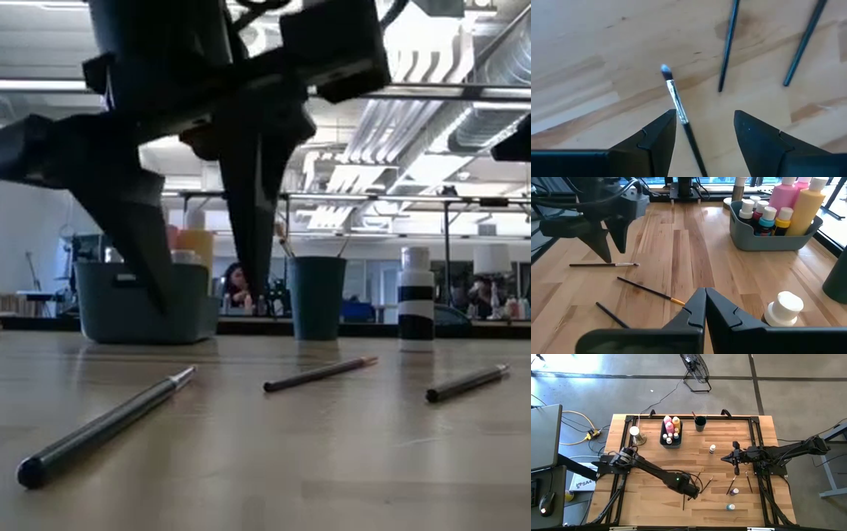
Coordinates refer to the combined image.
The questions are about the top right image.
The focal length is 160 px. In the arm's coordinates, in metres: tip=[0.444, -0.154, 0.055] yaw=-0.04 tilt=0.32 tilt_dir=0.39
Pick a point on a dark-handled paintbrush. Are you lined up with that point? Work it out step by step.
Dark-handled paintbrush: pixel (674, 98)
Where the gripper would land: (690, 103)
Gap right in the picture: about -0.013 m
Gap up in the picture: about 0.004 m
Picture right, in the arm's axes = (cos(yaw), sin(yaw)) = (cos(-0.04), sin(-0.04)) = (0.999, -0.040)
Picture up, in the arm's axes = (-sin(yaw), cos(yaw)) = (0.040, 0.999)
Move = gap right * picture right + gap up * picture up = -0.013 * (0.999, -0.040) + 0.004 * (0.040, 0.999) = (-0.013, 0.005) m
Goal = tip + move = (0.444, -0.154) + (-0.013, 0.005) = (0.431, -0.149) m
Length of the move = sqrt((-0.013)^2 + 0.005^2) = 0.014 m
Lined up (within 0.02 m)? 0.014 < 0.02, so yes
